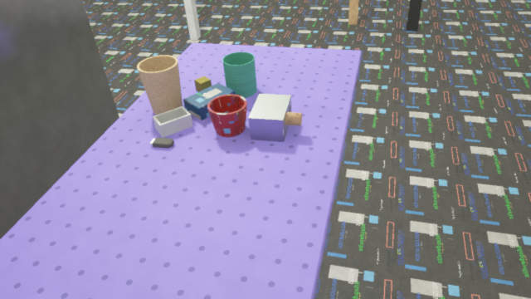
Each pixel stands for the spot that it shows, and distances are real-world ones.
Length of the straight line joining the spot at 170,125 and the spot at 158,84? Approx. 98 mm.
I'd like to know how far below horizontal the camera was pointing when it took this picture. Approx. 36°.
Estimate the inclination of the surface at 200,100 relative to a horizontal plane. Approx. 0°.
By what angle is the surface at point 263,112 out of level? Approx. 0°.
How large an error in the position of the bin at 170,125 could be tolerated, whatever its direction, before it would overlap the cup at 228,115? Approx. 48 mm.
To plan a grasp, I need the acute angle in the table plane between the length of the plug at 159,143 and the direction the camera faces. Approx. 75°.
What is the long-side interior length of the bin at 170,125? Approx. 62 mm.
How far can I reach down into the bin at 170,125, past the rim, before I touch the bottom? Approx. 26 mm.
